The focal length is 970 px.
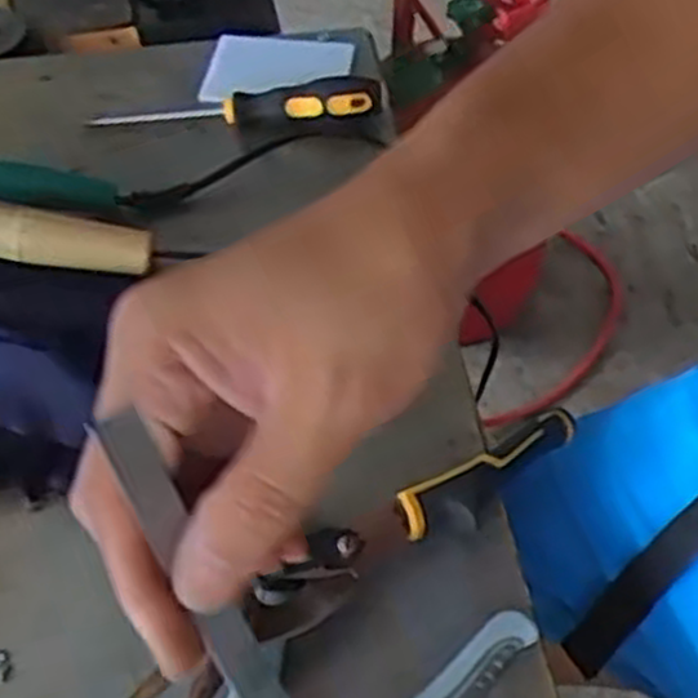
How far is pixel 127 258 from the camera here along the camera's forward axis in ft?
1.867

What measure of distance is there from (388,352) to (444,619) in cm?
23.0

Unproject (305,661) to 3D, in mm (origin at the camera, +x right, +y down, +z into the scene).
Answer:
(-19, 137, 440)

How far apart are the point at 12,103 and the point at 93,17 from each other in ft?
1.233

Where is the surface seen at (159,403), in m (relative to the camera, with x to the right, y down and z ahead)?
(-0.048, 0.014, 0.256)

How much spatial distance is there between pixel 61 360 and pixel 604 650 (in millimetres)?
309

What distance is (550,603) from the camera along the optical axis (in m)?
0.534

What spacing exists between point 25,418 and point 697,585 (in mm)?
338

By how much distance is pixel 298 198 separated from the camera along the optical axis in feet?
2.146

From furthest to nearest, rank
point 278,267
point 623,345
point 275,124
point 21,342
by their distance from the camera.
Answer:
1. point 623,345
2. point 275,124
3. point 21,342
4. point 278,267

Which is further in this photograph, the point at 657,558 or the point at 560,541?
the point at 560,541

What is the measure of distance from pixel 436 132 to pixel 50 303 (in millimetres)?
319

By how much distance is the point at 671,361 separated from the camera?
1.614 m

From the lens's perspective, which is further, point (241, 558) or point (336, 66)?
point (336, 66)

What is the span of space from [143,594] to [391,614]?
22.1 cm

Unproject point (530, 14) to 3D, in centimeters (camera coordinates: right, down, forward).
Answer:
(22.1, -40.8, 115.7)

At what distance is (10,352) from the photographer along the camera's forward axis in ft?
1.650

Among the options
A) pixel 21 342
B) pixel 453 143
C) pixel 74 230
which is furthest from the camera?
pixel 74 230

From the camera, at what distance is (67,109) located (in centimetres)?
68.3

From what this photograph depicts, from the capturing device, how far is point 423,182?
0.860 ft

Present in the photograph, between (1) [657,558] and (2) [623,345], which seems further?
(2) [623,345]

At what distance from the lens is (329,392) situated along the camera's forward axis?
0.248 meters

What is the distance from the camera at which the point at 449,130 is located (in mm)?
280
